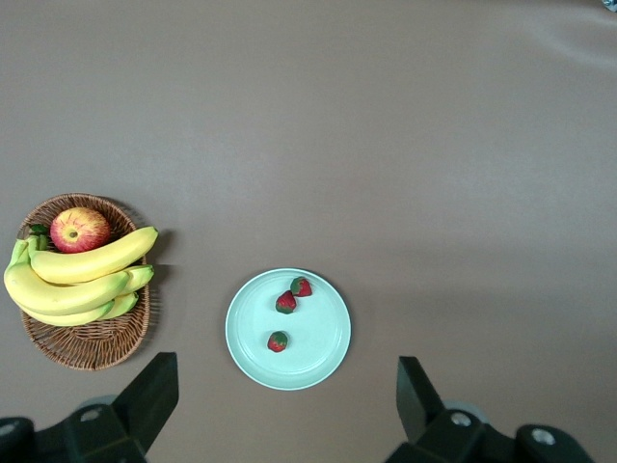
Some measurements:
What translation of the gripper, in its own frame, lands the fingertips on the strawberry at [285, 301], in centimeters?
3.0 cm left, 7.6 cm down, 40.9 cm forward

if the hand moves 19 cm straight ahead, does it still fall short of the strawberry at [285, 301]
yes

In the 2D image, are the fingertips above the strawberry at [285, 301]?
no

